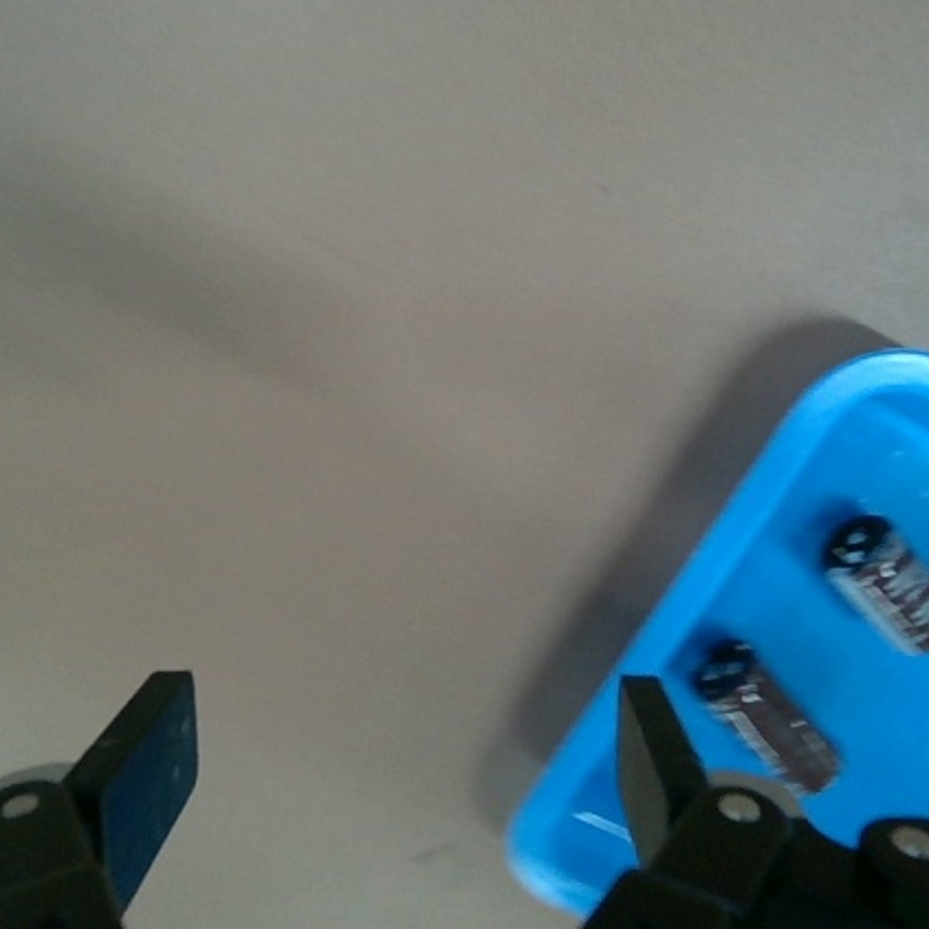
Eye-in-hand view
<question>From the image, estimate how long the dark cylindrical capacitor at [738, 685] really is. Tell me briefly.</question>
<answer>Probably 6.8 cm.</answer>
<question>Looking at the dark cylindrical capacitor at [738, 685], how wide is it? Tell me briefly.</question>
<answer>The dark cylindrical capacitor at [738, 685]: about 2.3 cm.</answer>
